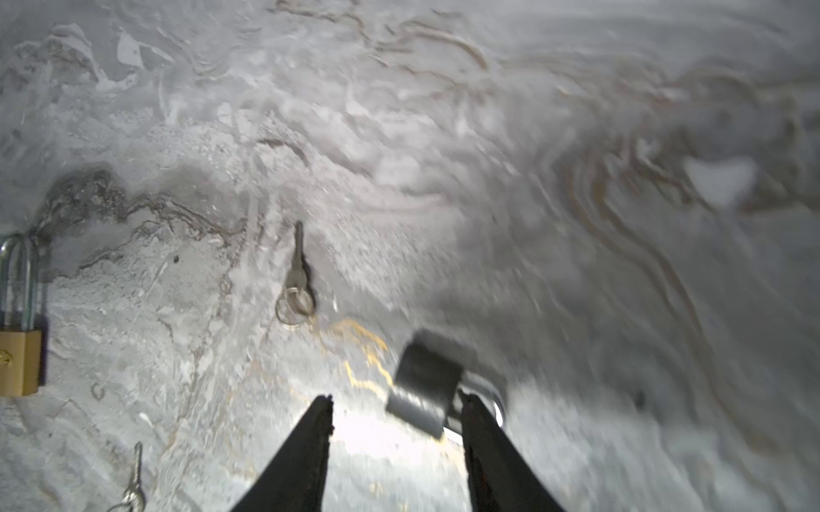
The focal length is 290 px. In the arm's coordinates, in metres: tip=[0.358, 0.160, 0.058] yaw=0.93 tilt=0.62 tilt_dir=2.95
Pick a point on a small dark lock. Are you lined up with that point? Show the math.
Small dark lock: pixel (426, 376)
Going straight down, the gripper lands at: (418, 371)
Error right in the picture ≈ 0.003 m
Error up in the picture ≈ -0.001 m
Picture right, in the arm's axes = (cos(yaw), sin(yaw)) = (cos(0.93), sin(0.93)) = (0.598, 0.802)
Picture up, in the arm's axes = (-sin(yaw), cos(yaw)) = (-0.802, 0.598)
Move = error right × picture right + error up × picture up = 0.003 × (0.598, 0.802) + (-0.001) × (-0.802, 0.598) = (0.003, 0.002) m
Goal = tip + move = (0.358, 0.160) + (0.003, 0.002) = (0.361, 0.162) m
Distance to move = √(0.003² + 0.002²) = 0.004 m
Lined up (within 0.02 m)? 0.004 < 0.02, so yes
